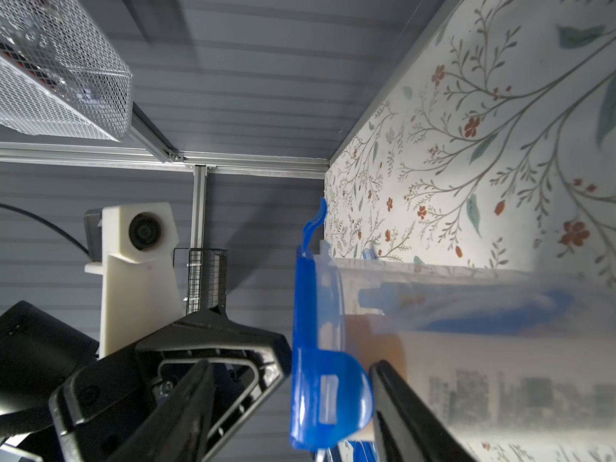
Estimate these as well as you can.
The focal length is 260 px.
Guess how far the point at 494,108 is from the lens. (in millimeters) approximately 194 millimeters
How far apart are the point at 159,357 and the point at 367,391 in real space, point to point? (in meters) approximately 0.098 meters
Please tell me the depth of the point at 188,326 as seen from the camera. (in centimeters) approximately 13.4 centimeters
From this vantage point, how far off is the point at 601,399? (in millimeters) approximately 116 millimeters
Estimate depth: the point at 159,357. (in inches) approximately 4.8 inches
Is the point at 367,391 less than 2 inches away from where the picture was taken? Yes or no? no
